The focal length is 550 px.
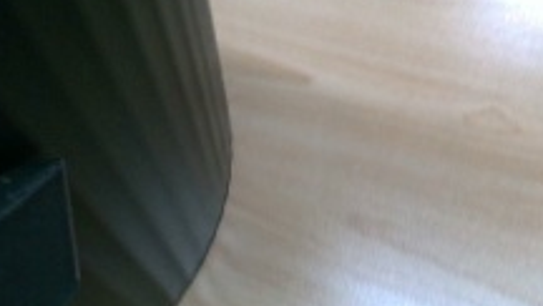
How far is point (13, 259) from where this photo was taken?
0.232ft

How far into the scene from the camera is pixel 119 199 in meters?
0.120

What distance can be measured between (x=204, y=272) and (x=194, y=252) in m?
0.013

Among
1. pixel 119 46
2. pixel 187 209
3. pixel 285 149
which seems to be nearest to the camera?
pixel 119 46

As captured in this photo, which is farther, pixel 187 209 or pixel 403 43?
pixel 403 43

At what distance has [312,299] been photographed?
0.594 feet

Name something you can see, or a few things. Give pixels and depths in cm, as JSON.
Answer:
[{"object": "bin wall", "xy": [8, 33], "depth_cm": 7.8}]

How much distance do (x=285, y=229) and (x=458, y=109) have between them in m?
0.083

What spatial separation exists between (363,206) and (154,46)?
11.2 cm

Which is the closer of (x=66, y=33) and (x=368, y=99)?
(x=66, y=33)

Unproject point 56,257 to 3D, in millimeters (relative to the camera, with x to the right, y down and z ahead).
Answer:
(-32, 15, 83)

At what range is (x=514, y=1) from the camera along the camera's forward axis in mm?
236

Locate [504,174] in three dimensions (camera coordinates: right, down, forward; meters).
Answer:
(0.085, 0.008, 0.196)

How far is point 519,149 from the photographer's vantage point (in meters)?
0.200

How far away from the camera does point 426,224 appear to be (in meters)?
0.190

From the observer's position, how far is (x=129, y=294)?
154 millimetres

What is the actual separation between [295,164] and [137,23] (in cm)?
11.6

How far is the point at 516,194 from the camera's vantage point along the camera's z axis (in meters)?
0.191
